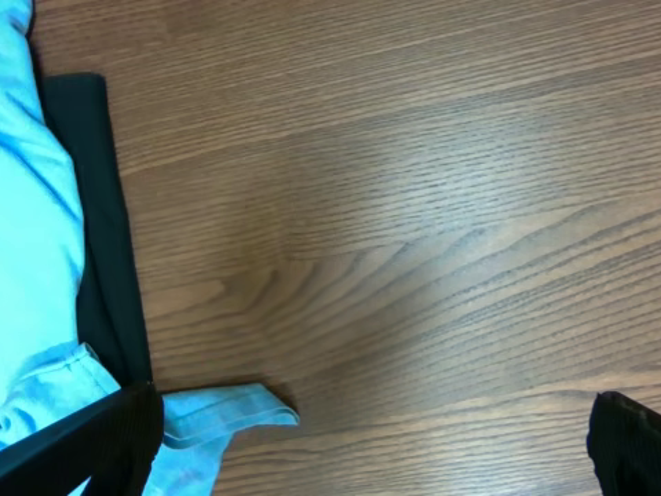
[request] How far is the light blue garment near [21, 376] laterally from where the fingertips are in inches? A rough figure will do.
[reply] left: 9
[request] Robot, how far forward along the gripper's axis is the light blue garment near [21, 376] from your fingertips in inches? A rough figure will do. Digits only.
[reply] 6
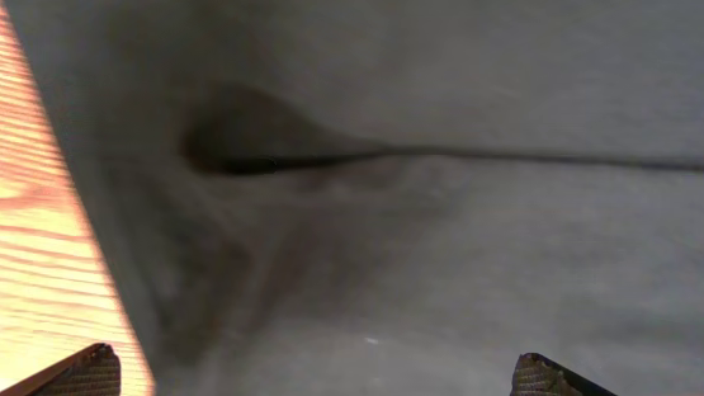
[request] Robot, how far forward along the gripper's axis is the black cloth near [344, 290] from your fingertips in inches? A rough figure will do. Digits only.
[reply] 3
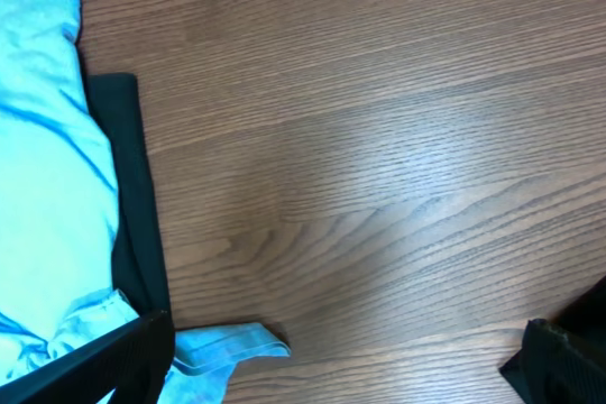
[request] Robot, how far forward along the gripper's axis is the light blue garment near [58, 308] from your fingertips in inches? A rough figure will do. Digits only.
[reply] 6
